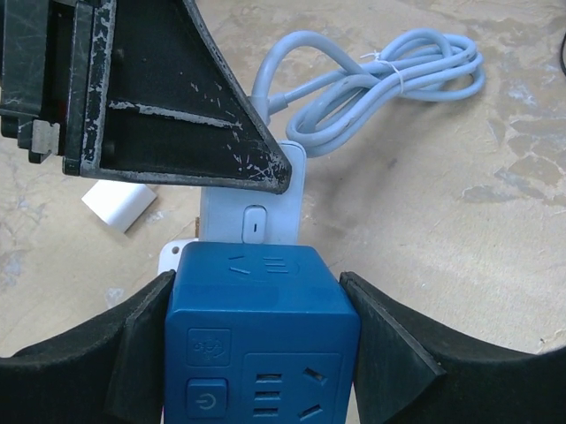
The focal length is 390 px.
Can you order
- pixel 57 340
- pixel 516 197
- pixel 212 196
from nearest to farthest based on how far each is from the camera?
pixel 57 340 < pixel 212 196 < pixel 516 197

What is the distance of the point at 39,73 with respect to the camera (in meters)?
0.103

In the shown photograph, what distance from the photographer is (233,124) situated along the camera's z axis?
14.5cm

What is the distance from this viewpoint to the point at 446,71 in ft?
0.888

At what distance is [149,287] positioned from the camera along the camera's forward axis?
12.5 centimetres

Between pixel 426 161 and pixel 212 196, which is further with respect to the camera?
pixel 426 161

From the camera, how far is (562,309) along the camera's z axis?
22.9 centimetres

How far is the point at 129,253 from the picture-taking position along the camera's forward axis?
0.301 m

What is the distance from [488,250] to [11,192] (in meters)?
0.409

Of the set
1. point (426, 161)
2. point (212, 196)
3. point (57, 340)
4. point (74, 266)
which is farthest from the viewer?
point (74, 266)

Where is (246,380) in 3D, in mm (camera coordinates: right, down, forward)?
(-11, 49, 111)

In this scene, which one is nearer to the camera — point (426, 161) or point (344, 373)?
point (344, 373)

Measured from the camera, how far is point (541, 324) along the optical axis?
228 millimetres

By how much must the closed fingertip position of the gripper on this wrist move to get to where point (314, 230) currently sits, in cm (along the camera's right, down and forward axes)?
(3.1, -1.4, 13.1)

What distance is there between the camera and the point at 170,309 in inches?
4.26

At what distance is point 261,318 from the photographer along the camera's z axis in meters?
0.109

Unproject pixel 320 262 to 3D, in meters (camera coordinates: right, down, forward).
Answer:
(0.014, 0.020, 0.149)

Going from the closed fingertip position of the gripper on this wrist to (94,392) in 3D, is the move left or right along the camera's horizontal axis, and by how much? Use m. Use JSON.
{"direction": "left", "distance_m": 0.027}

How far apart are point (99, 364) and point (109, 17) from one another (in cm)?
9.2

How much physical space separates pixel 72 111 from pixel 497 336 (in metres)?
0.245

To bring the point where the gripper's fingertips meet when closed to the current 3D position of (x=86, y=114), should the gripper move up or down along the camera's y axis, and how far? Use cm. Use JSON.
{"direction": "up", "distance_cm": 5.7}

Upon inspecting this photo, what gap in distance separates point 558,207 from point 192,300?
25.0 centimetres

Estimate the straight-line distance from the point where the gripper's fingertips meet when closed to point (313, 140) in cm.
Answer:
10.3

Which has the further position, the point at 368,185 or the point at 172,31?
the point at 368,185

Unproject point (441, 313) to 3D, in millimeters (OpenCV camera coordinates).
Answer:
(98, 63, 241)

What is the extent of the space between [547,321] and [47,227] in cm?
38.0

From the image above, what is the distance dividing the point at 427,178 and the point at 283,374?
207mm
